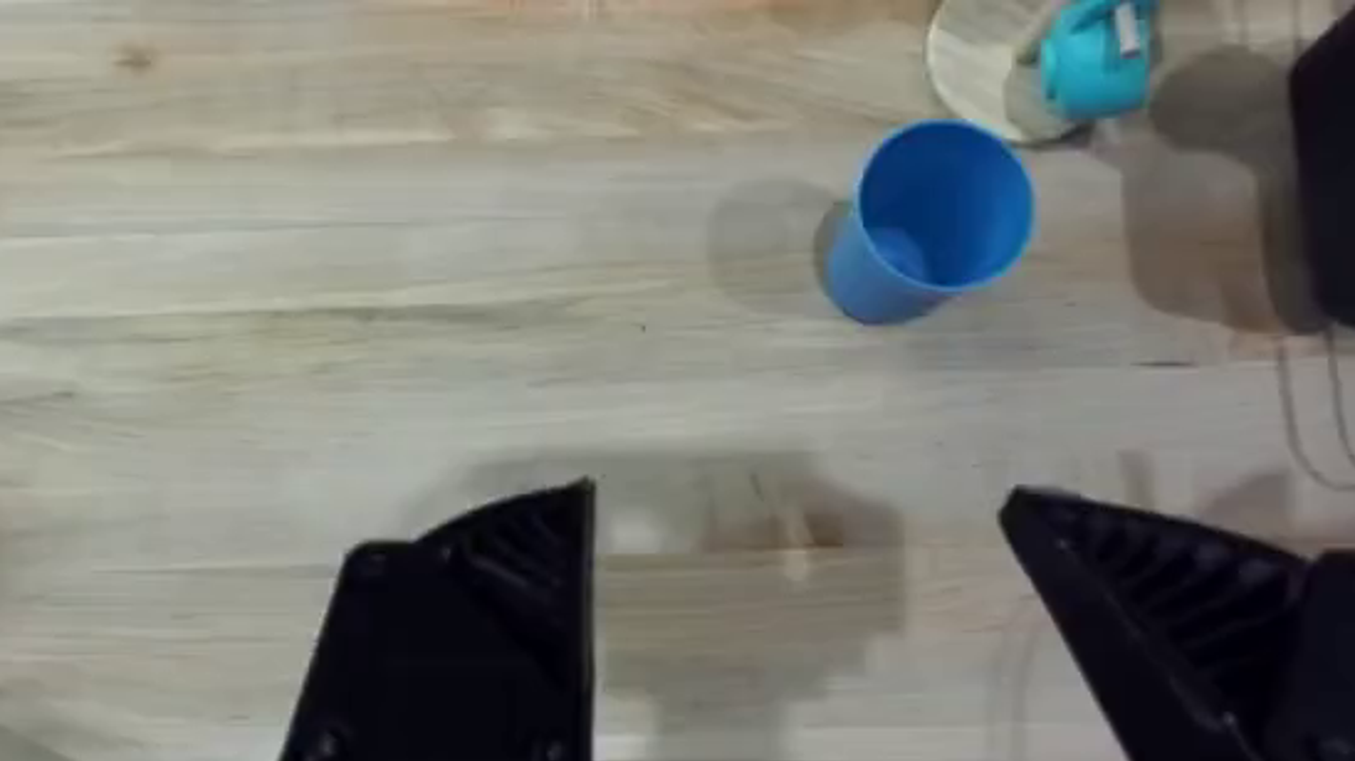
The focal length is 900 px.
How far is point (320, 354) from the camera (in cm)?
48.6
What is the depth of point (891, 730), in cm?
45.9
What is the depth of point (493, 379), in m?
0.482
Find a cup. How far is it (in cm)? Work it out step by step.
Pixel: (933, 233)
Edge pixels: (857, 193), (1007, 268)
Apparent size = sqrt((1007 - 857)^2 + (268 - 193)^2) = 168 px
Real size: about 8.0 cm
Depth = focal length * real size / apparent size = 900 * 8.0 / 168 = 42.9 cm
